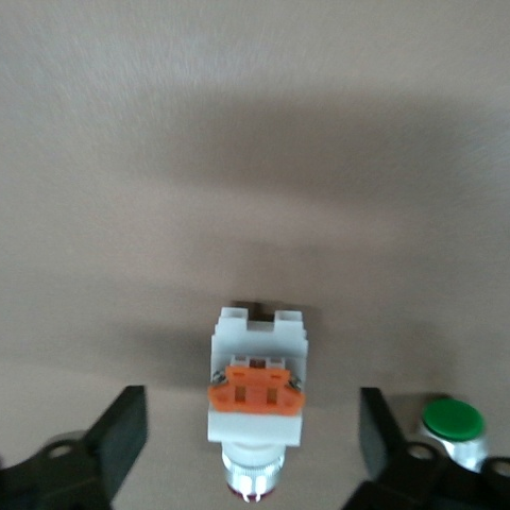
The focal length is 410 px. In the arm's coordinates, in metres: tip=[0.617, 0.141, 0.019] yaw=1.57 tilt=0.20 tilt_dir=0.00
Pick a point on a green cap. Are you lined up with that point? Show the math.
Green cap: pixel (451, 419)
Going straight down, the gripper lands at: (252, 415)
Offset right in the image ≈ 0.084 m
Offset up in the image ≈ -0.011 m
Image right, in the arm's axes = (cos(yaw), sin(yaw)) = (cos(1.57), sin(1.57)) = (0.001, 1.000)
Image up, in the arm's axes = (-sin(yaw), cos(yaw)) = (-1.000, 0.001)
Move = offset right × image right + offset up × image up = 0.084 × (0.001, 1.000) + (-0.011) × (-1.000, 0.001) = (0.011, 0.084) m
New position = tip + move = (0.617, 0.141) + (0.011, 0.084) = (0.628, 0.225) m
Length of the move = √(0.011² + 0.084²) = 0.085 m
Lined up (within 0.02 m)? 0.085 ≥ 0.02, so no
